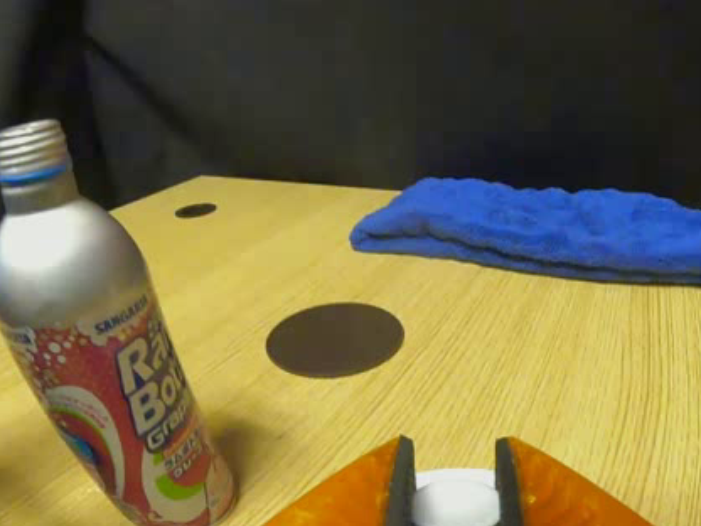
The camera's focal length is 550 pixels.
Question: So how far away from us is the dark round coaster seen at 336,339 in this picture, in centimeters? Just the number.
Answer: 35.7

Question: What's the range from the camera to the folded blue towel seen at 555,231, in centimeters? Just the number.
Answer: 41.7

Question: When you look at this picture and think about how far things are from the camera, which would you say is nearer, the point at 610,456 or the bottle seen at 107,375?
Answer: bottle seen at 107,375

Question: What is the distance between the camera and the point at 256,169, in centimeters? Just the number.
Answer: 79.2

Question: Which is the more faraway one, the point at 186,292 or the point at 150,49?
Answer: point at 150,49

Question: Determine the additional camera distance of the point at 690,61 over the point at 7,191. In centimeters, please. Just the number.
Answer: 22.7

